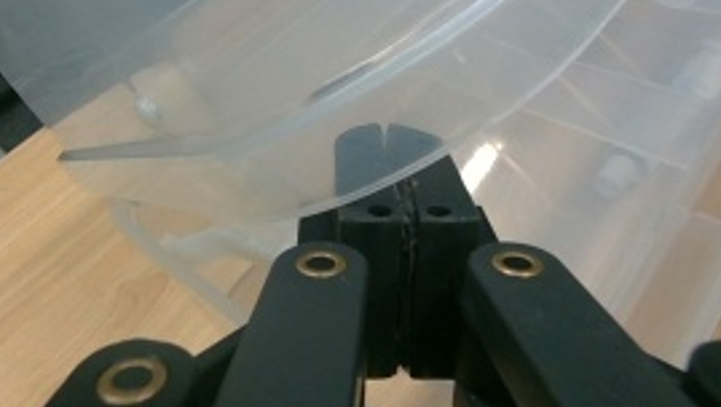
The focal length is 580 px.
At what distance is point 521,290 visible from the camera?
0.071 metres

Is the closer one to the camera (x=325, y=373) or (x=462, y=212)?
(x=325, y=373)

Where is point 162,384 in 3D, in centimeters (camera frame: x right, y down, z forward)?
(-2.0, 1.8, 5.9)

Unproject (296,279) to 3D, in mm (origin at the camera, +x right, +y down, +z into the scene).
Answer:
(-8, 10, 75)

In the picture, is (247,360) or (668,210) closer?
(247,360)

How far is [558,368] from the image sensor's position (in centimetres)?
5.9

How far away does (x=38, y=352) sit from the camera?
11.30 inches

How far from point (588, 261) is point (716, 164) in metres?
0.089

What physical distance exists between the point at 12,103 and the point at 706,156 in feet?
5.853

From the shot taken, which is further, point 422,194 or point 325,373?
point 422,194

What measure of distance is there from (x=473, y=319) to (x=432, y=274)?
0.012 metres

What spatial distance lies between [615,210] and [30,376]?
29.4 centimetres

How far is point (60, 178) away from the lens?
0.368 meters

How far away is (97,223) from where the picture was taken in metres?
0.336

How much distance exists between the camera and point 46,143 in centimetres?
39.4

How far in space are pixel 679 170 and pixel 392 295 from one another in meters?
0.259

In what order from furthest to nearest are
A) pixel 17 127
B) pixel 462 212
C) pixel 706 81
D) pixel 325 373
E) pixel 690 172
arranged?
pixel 17 127 → pixel 706 81 → pixel 690 172 → pixel 462 212 → pixel 325 373

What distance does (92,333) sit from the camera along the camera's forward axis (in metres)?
0.289

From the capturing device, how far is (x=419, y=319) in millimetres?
89

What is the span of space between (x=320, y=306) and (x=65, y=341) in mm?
268

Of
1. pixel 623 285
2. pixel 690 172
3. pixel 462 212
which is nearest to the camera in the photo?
pixel 462 212

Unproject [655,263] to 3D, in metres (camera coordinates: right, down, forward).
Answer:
(0.132, 0.027, 0.266)

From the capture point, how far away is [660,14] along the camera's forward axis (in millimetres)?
363
